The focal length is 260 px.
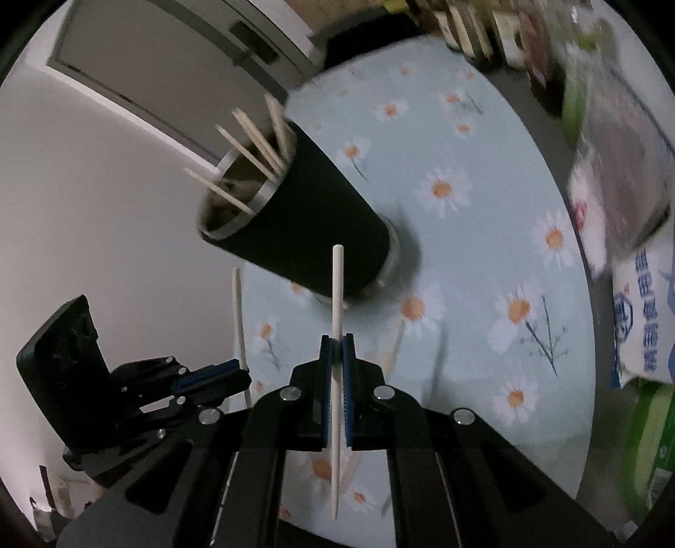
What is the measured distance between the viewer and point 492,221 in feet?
0.679

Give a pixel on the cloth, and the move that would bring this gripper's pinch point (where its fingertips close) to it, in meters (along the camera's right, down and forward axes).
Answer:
[464, 236], offset (0.117, -0.076, 0.090)

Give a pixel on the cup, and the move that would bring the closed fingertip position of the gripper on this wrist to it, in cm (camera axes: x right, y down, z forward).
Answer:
(304, 219), offset (-2.2, -7.4, 3.1)

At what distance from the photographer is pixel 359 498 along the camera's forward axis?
18.6cm

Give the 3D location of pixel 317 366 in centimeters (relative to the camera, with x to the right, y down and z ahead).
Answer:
(-0.7, 3.3, 9.3)

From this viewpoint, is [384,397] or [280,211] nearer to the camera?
[384,397]

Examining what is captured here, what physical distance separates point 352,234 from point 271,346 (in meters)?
0.188

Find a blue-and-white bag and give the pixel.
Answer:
(646, 308)

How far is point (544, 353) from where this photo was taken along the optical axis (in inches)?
5.92

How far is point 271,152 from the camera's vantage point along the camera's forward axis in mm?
176

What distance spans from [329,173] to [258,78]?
3.960ft

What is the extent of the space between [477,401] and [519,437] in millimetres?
52

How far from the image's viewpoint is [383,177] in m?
0.297

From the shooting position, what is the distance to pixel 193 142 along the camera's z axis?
125.4cm

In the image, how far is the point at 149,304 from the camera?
106.0 centimetres

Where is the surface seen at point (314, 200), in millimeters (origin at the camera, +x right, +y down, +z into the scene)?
(-15, -50, 159)

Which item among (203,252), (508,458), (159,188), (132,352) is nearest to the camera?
(508,458)

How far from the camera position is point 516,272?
0.600 feet

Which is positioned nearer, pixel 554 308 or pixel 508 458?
pixel 508 458

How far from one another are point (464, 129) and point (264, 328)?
358 millimetres
